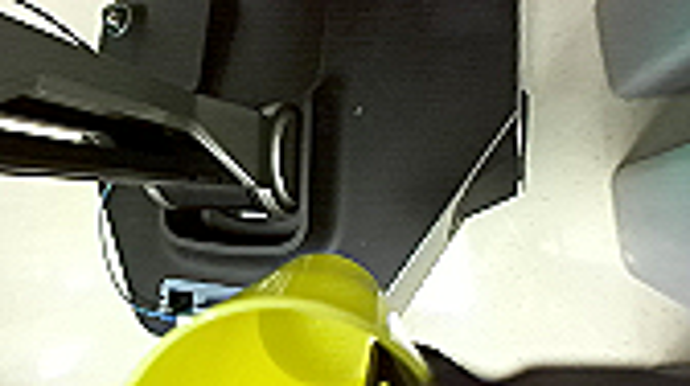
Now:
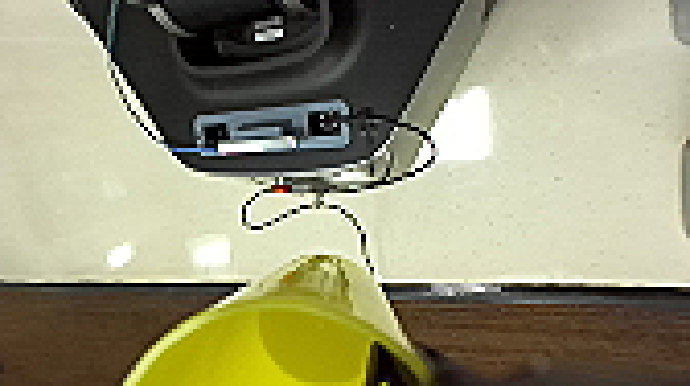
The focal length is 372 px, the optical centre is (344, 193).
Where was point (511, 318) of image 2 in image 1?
out of view
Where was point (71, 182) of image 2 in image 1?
[29, 293]
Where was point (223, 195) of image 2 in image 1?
hidden
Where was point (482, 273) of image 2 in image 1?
out of view
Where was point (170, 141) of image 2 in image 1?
[136, 300]
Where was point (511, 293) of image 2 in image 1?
out of view
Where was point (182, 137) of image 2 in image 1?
[149, 296]
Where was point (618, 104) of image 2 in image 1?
[582, 310]
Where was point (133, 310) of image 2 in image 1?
out of view
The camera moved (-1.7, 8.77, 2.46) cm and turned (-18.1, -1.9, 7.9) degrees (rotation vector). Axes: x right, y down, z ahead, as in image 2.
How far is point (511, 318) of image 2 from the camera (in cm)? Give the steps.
In image 1: out of view, so can't triangulate
Depth: about 79.0 cm
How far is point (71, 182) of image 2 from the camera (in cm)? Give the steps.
In image 1: (29, 293)
Lens distortion: small
Without the rotation = (29, 293) rotated by (18.1, 1.9, -7.9) degrees = (72, 211)
Parallax in y = 211 - 182 = 29 px
Pixels from centre = 211 - 193 = 18 px
Depth = (focal length * move down - pixels from centre * move ahead) / parallax = (372 * 8.77 - 18 * 2.46) / 29 = (3262.44 - 44.28) / 29 = 3218.16 / 29 = 111.0 cm
